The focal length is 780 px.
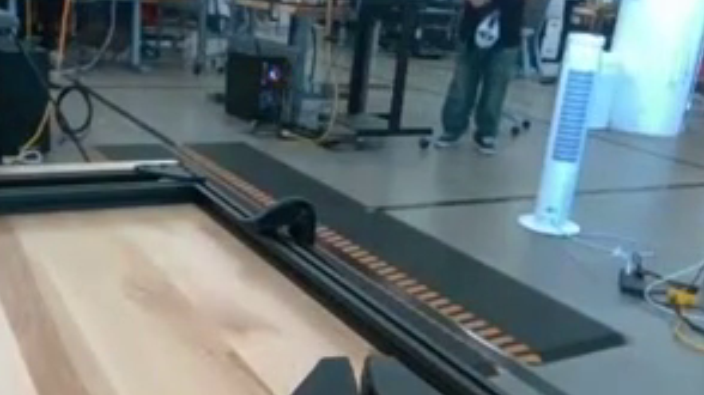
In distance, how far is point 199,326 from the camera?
1.777ft

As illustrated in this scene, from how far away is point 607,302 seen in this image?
3286mm

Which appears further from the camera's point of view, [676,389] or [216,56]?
[216,56]

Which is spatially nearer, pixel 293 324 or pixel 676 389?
pixel 293 324

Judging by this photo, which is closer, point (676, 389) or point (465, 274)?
point (676, 389)

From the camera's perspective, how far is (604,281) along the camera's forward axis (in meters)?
3.531

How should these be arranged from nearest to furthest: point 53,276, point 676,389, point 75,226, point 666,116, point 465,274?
point 53,276, point 75,226, point 676,389, point 465,274, point 666,116

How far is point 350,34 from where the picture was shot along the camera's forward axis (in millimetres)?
5718

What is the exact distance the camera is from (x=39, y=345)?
1.586 feet

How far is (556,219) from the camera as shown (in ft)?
13.824

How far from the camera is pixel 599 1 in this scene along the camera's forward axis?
5.898 meters

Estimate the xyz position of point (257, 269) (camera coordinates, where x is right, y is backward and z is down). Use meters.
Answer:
(-0.083, -0.663, 0.063)

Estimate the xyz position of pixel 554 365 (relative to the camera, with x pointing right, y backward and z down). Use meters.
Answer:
(0.684, -2.676, 0.578)

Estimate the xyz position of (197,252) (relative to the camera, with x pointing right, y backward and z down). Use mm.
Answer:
(-140, -683, 50)

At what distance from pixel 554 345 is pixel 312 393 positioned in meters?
2.874

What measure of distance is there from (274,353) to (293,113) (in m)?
5.150

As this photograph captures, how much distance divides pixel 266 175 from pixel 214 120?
1188 millimetres

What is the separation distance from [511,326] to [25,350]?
2620mm

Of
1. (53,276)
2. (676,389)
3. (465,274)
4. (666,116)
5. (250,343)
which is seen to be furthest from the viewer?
(666,116)

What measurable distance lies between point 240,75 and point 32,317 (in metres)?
5.240

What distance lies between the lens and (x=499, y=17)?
16.561 feet

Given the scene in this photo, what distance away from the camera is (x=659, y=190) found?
5202mm

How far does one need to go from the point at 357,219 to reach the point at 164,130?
185.0cm
